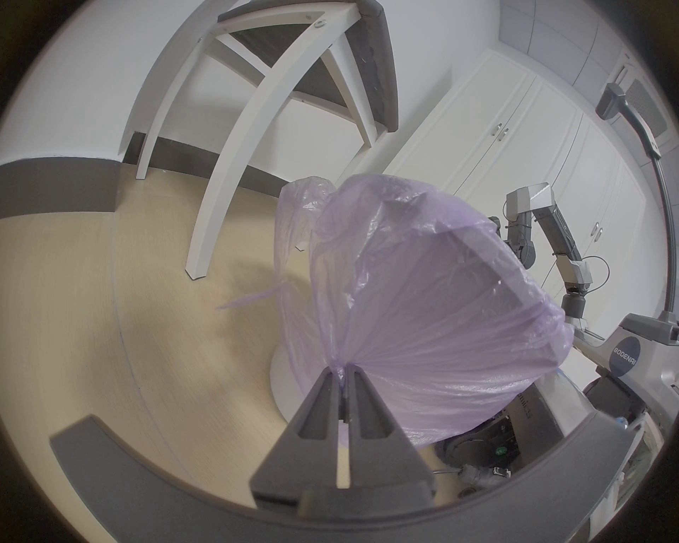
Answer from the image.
1. Depth reading at point (x=183, y=187) (cm)? Use a full sentence.
Point (x=183, y=187) appears at a camera distance of 38.4cm.
2. distance from camera to point (x=241, y=427) (cm)? Use a full sentence.
Point (x=241, y=427) has a depth from the camera of 13.4cm.
3. What depth would a depth sensor at the camera report for point (x=206, y=417) (cm)? Use a full sentence.
The photo places point (x=206, y=417) at a depth of 12.1cm.
4. Which of the two, point (x=291, y=170) or point (x=207, y=262), is further from the camera? Use a full sentence.
Seen from the camera, of point (x=291, y=170) and point (x=207, y=262) the further one is point (x=291, y=170).
5. Which is nearer to the camera, would you say: point (x=308, y=165) or point (x=257, y=128)? Use a full sentence.
Depth-wise, of point (x=308, y=165) and point (x=257, y=128), the nearer is point (x=257, y=128).
6. For the log: distance between point (x=183, y=187) and point (x=207, y=262) (cm)? Use a full sentence.
The distance separating point (x=183, y=187) and point (x=207, y=262) is roughly 36.2cm.
